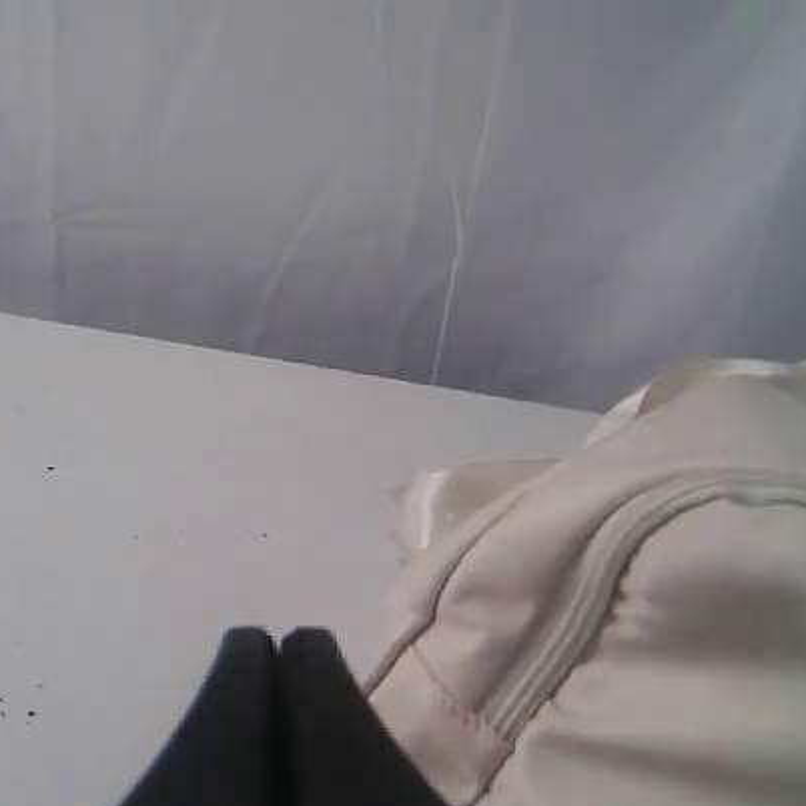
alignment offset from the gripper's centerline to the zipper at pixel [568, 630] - right: 0.09 meters, down: 0.09 meters
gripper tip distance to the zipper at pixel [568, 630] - 0.20 meters
